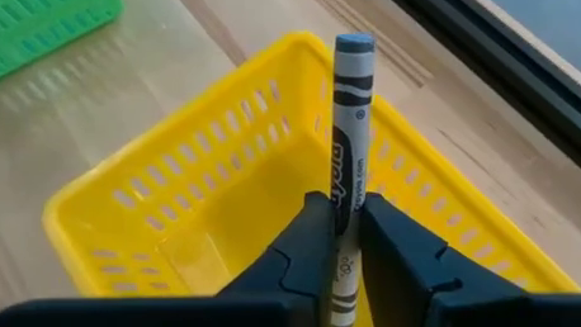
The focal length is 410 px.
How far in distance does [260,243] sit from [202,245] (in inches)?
1.01

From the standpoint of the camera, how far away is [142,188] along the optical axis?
0.16 m

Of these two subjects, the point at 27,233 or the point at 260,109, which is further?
the point at 27,233

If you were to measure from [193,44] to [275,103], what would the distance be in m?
0.08

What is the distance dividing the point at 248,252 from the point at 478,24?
0.530 feet

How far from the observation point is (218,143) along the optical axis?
6.65 inches

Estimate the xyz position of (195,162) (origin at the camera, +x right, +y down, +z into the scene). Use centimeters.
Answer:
(-3.8, -0.1, 16.7)

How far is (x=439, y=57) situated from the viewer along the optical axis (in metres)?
0.22

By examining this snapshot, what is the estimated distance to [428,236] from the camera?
7.9 centimetres

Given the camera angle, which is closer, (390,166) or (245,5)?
(390,166)

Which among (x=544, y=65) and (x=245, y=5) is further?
(x=245, y=5)

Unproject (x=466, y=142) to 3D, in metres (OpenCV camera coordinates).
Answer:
(0.087, -0.010, 0.198)

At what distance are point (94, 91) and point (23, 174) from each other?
0.172 ft

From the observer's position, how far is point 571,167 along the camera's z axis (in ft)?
0.62

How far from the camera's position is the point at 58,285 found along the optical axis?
186mm

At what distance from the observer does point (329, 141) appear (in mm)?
192

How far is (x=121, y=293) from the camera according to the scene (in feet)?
0.45
